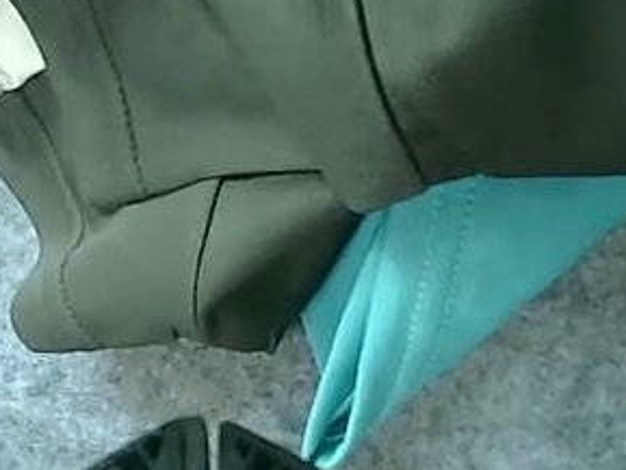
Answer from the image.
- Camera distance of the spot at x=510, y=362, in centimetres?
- 20.1 centimetres
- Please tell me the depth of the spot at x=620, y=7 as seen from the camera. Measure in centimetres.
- 13.4 centimetres
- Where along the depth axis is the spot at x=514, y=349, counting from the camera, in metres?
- 0.200 metres
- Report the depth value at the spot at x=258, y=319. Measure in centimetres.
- 18.8 centimetres
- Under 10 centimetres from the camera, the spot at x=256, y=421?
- no
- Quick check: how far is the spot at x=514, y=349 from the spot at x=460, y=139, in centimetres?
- 6.6 centimetres
